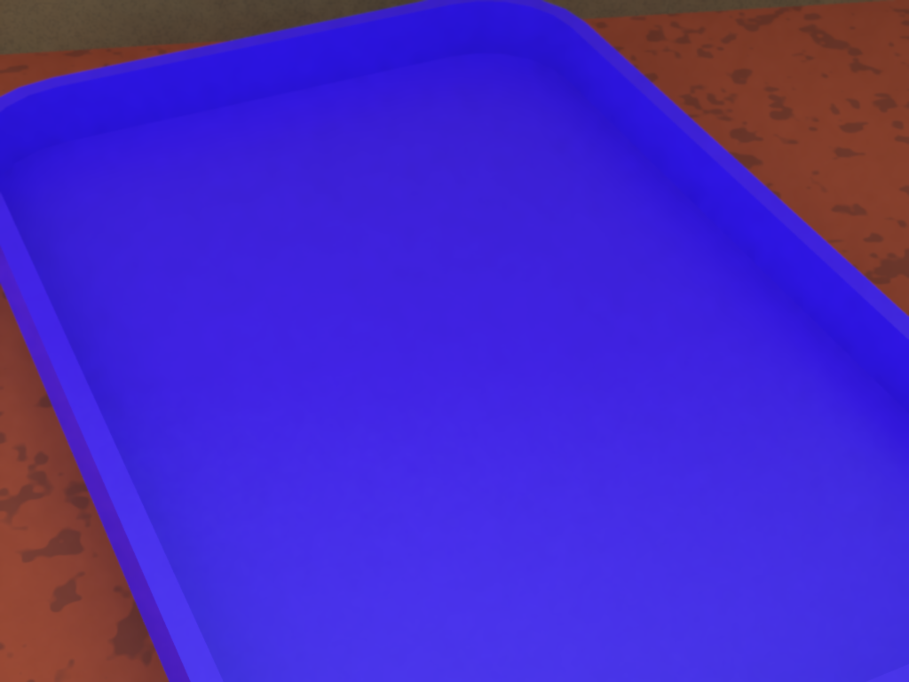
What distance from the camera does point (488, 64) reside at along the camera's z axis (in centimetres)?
39.3

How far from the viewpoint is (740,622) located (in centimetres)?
25.7

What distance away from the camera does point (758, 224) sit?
0.327 m

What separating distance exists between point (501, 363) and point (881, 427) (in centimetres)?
7.1

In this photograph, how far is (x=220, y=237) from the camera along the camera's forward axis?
1.099 ft

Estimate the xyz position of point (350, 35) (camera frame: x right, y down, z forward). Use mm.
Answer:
(-25, -72, 379)

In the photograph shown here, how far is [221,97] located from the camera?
37.3cm

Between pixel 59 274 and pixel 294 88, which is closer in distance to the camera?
pixel 59 274

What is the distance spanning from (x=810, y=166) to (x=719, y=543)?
126mm

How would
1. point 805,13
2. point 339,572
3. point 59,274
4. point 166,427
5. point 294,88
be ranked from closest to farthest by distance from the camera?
point 339,572, point 166,427, point 59,274, point 294,88, point 805,13

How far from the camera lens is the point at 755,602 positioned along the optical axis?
0.854 feet

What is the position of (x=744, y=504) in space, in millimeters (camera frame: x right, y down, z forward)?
(50, 28, 277)

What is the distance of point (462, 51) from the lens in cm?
39.5

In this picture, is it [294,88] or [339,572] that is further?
[294,88]

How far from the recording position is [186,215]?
34.1 cm

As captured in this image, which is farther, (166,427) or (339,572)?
(166,427)

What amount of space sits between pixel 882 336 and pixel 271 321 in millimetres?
116

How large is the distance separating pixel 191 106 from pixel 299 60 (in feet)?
0.091

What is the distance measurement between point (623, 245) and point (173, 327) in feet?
0.311

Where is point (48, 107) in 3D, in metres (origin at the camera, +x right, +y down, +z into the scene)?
(-0.090, -0.052, 0.355)

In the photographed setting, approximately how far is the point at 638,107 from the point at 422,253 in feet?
0.213

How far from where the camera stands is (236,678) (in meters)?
0.246

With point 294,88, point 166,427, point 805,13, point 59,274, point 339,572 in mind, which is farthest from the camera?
point 805,13
